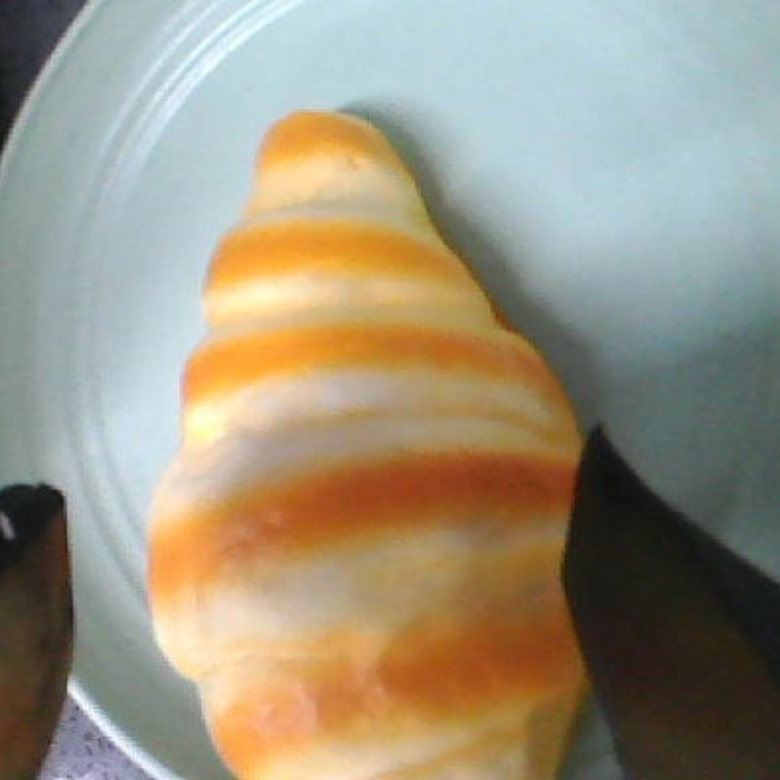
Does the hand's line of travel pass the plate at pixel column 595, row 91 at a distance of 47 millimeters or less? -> No.
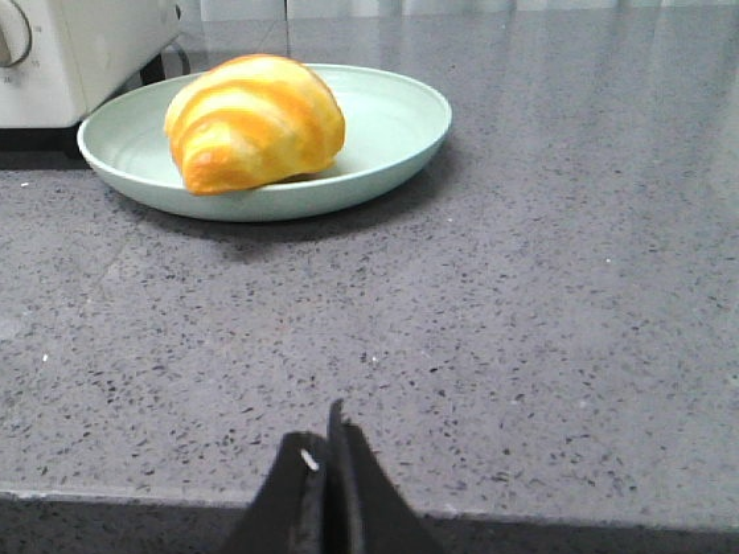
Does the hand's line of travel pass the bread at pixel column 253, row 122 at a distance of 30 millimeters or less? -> No.
